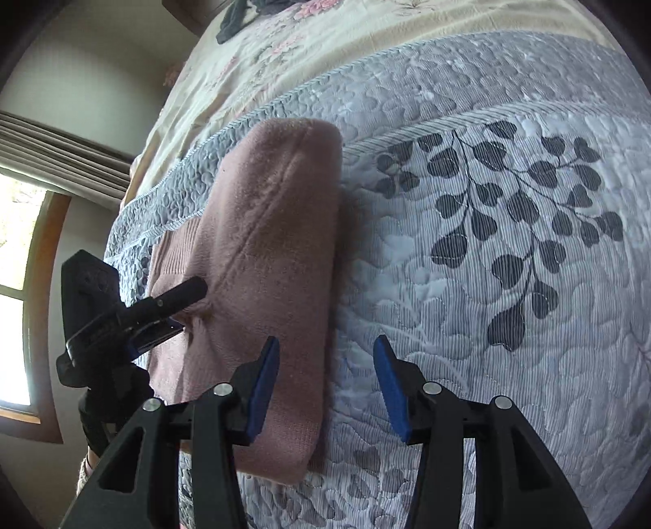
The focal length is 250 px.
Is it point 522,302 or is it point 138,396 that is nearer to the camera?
point 522,302

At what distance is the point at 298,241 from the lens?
0.180m

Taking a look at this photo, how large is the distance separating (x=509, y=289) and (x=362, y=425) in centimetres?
13.2

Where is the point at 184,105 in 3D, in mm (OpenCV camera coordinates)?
(-438, -534, 546)

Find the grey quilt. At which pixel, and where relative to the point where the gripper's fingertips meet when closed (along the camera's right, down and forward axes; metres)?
(488, 285), offset (0.098, -0.032, -0.001)

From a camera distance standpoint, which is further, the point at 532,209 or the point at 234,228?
the point at 234,228

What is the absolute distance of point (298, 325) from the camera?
175 mm

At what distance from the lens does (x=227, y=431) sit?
0.062 m

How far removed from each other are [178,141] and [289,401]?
0.608 metres

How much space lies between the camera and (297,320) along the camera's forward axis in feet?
0.573

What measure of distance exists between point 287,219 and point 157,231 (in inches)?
15.22

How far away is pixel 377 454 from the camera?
138 mm

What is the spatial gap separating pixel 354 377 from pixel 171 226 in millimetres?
424

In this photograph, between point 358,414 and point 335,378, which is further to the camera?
point 335,378

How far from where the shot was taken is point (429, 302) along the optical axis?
151mm

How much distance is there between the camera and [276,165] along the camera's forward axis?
0.574 feet

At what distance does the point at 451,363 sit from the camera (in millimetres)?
132

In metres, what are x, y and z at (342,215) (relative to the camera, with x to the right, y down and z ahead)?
(0.014, -0.054, 0.213)
